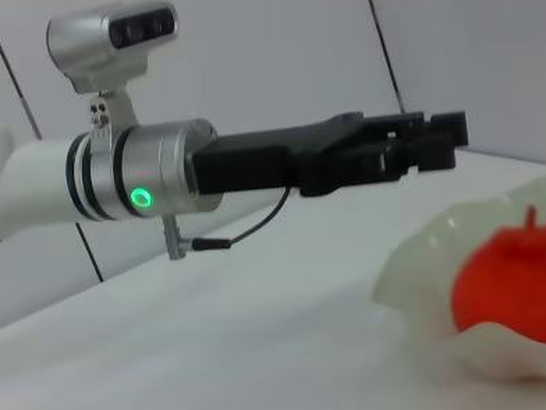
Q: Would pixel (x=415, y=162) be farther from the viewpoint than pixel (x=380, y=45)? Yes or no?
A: No.
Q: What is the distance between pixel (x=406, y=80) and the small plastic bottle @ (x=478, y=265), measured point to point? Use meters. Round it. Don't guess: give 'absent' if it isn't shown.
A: absent
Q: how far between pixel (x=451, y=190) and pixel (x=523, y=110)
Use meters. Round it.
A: Around 0.10 m.
